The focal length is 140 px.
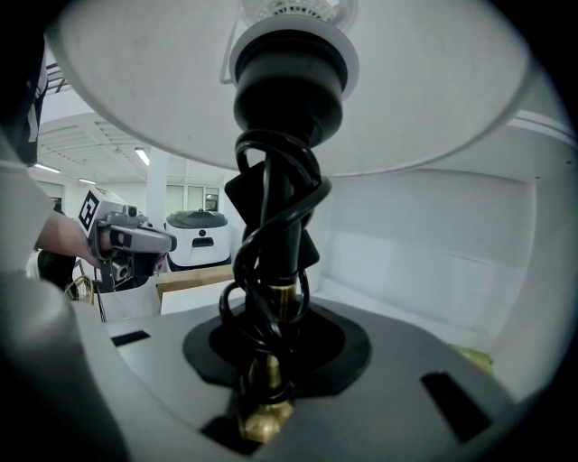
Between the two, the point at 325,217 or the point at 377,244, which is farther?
the point at 325,217

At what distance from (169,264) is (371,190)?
1.349 m

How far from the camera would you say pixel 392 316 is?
1.094ft

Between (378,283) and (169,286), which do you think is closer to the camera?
(378,283)

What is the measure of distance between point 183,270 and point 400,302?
1.264m

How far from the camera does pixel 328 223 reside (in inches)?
21.11

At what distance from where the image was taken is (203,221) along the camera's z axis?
37.63 inches

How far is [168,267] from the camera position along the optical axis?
33.66 inches

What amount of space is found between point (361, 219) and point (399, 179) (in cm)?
18.1

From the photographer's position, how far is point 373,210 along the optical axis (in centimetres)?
40.7

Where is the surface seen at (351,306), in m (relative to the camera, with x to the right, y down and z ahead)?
(0.232, 0.283, 0.439)

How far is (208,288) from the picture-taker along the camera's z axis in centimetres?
51.0

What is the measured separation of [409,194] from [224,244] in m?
1.219

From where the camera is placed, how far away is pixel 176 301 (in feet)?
1.249

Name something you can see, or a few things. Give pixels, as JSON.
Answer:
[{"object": "brass stem", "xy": [284, 296]}]

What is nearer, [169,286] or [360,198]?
[360,198]

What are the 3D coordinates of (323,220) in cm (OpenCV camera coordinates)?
(13.9, -3.7, 53.4)

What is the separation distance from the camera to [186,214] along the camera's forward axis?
905 millimetres
